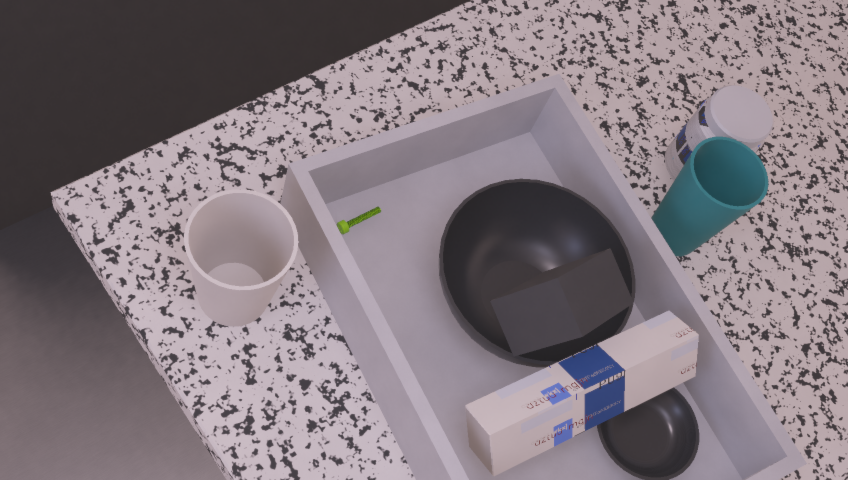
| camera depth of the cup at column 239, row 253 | 0.846 m. |
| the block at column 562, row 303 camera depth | 0.766 m. |
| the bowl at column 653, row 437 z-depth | 0.865 m. |
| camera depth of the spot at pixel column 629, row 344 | 0.814 m. |
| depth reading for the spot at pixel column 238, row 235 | 0.825 m. |
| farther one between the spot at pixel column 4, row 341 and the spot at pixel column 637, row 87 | The spot at pixel column 4, row 341. |
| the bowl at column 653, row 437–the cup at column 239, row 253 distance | 0.368 m. |
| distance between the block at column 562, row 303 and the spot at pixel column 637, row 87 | 0.352 m. |
